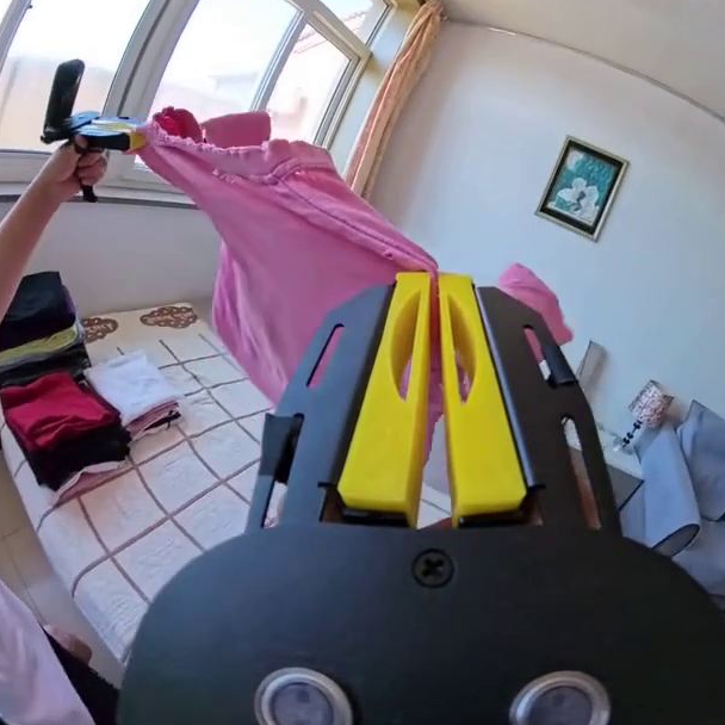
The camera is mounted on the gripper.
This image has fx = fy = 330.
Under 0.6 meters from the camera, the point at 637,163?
No
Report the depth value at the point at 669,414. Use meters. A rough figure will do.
1.56 meters
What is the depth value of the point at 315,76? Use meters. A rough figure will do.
1.65 meters
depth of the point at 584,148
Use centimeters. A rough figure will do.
147 centimeters
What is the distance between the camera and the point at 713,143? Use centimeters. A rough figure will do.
98 centimeters
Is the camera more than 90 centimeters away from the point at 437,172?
Yes
